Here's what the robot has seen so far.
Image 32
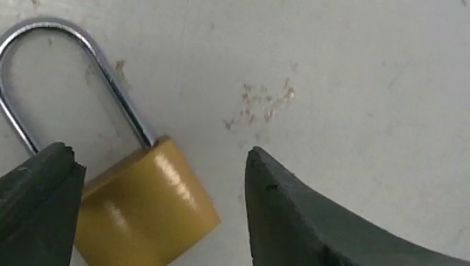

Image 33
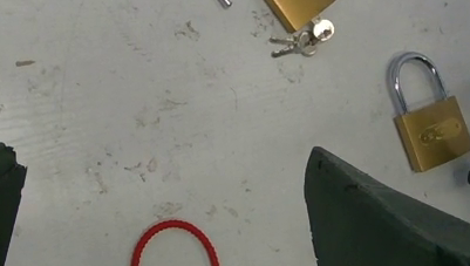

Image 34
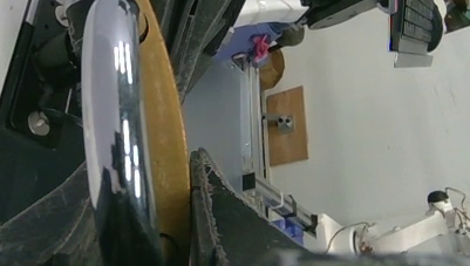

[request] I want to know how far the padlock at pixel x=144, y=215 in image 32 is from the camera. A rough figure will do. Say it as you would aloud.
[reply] Twenty-one centimetres.
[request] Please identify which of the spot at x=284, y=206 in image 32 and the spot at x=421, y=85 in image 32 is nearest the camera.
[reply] The spot at x=284, y=206 in image 32.
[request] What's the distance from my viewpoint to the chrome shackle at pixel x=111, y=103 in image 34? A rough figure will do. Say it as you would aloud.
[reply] Eight centimetres.
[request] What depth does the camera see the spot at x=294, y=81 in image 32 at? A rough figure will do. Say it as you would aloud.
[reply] Twenty-four centimetres.
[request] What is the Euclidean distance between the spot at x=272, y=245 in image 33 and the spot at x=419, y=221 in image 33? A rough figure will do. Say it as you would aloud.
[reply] Thirty-one centimetres.
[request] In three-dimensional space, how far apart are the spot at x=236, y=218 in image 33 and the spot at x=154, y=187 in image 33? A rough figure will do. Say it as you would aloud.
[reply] Seven centimetres.
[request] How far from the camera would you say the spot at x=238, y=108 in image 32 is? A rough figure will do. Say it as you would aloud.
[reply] Twenty-three centimetres.
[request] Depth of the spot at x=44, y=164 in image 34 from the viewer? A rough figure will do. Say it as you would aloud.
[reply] Fifty-six centimetres.
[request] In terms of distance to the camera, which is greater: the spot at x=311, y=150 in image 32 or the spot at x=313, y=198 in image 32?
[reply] The spot at x=311, y=150 in image 32.
